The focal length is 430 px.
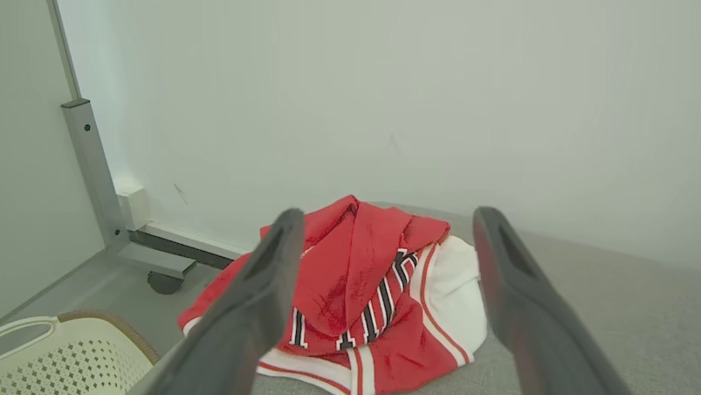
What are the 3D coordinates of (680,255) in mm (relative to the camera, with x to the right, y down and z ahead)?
(453, 80, 533)

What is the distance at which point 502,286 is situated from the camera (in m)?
0.081

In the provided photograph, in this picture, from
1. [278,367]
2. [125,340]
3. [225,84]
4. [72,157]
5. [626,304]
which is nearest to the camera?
[278,367]

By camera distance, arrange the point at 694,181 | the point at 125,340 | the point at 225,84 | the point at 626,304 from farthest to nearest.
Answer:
the point at 225,84 > the point at 125,340 > the point at 694,181 > the point at 626,304

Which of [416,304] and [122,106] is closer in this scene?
[416,304]

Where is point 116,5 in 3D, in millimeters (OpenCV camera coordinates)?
(-407, -335, 761)

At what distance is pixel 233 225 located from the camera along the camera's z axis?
2.850ft

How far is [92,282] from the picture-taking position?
0.900 metres

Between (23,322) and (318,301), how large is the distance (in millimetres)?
570

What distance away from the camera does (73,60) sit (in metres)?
0.771

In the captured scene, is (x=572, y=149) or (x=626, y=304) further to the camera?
(x=572, y=149)

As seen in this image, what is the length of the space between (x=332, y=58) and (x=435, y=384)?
494 mm

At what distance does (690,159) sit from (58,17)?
0.974m

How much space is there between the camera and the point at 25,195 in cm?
74.9

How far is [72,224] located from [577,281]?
34.95 inches

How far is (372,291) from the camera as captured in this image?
31.9cm

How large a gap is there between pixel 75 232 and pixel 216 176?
1.011 feet

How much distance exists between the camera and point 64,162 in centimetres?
80.2

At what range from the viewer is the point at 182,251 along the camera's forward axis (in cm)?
93.6

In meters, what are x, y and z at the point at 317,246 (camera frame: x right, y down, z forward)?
(-0.025, 0.038, 0.328)

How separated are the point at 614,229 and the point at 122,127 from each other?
91.1cm

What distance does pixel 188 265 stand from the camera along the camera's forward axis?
896 millimetres

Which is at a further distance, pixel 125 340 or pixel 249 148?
pixel 249 148
